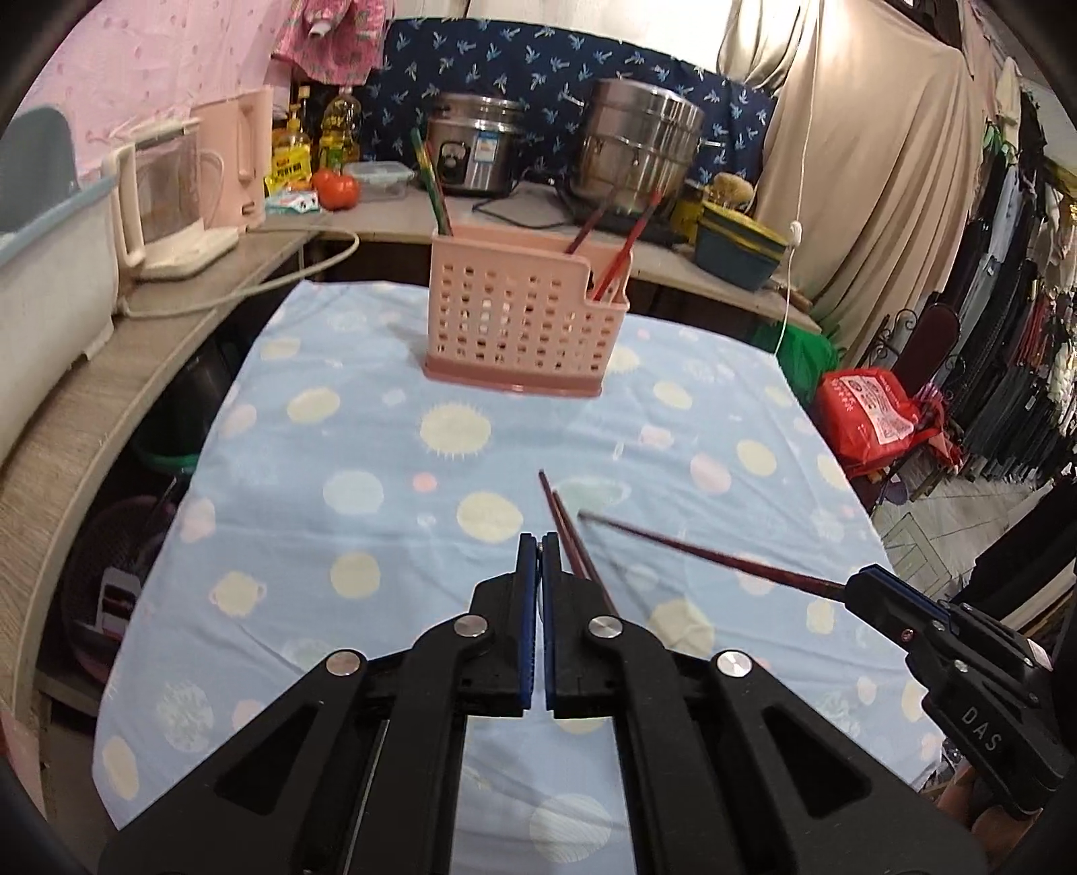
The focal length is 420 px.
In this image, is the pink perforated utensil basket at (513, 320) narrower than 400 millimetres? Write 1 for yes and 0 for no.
1

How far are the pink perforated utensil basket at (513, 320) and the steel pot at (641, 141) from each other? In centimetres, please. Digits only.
66.1

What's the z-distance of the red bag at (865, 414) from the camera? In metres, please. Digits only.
0.855

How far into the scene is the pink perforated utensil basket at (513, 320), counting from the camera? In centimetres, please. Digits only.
36.4

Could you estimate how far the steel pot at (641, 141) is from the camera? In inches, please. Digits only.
27.3

